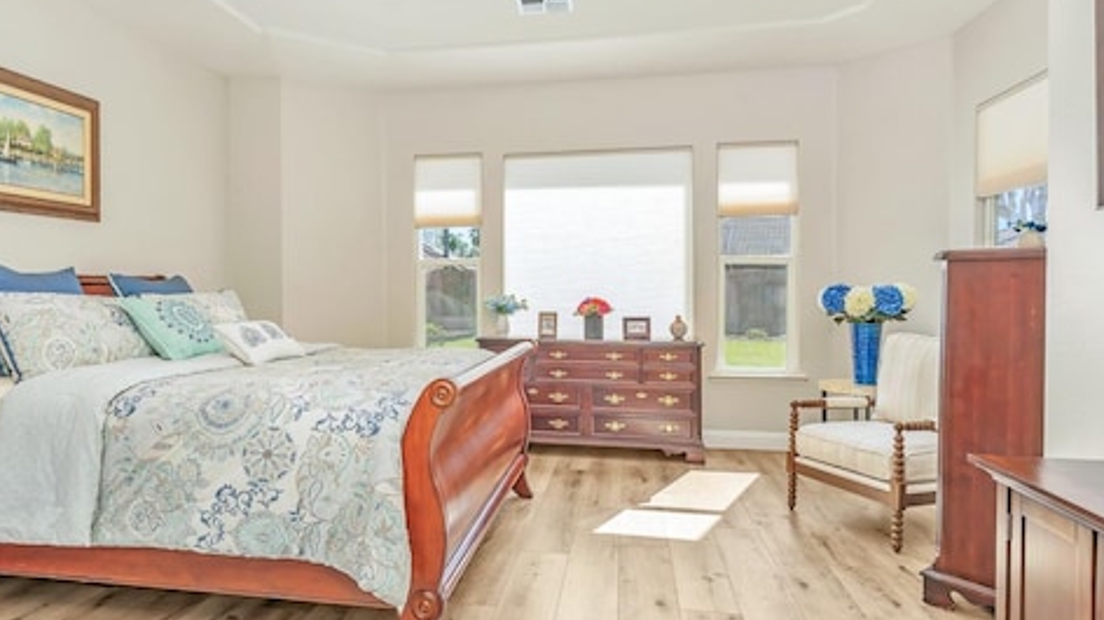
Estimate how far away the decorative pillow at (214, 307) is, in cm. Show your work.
Endpoints: (189, 295), (247, 318)
Actual size ≈ 36.1 cm
Size in pixels = √((247 - 189)² + (318 - 295)²) = 62 px
Focal length ≈ 670 px
Distance from the camera = focal length × actual size / size in pixels = 670 × 36.1 / 62 = 390.1 cm
